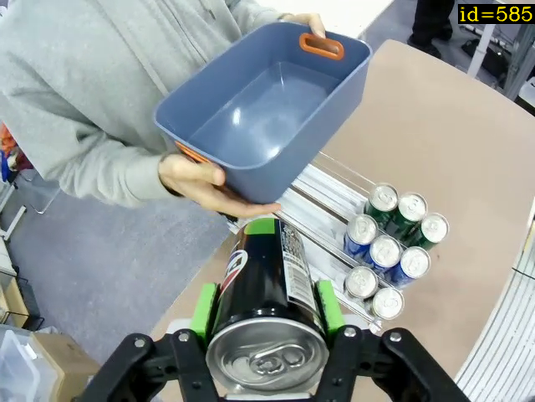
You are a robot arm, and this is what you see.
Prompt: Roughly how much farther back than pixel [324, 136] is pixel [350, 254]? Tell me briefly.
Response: 17.2 cm more distance.

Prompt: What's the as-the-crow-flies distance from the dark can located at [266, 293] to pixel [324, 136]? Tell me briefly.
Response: roughly 32.3 cm

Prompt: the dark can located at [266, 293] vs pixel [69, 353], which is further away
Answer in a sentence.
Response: Pixel [69, 353] is further.

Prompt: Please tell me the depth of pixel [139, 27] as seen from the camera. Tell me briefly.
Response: About 39.0 cm.

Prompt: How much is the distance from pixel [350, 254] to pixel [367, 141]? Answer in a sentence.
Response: I'd say 28.6 cm.

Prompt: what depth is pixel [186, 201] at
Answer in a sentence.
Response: Pixel [186, 201] sits about 175.7 cm away.

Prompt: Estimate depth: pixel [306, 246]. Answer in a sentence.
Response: That's 62.2 cm.

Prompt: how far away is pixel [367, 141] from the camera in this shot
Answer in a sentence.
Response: Pixel [367, 141] sits about 69.4 cm away.

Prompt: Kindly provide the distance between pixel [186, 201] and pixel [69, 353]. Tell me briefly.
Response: Somewhere around 119.1 cm.

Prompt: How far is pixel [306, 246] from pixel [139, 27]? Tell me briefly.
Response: Close to 51.9 cm.

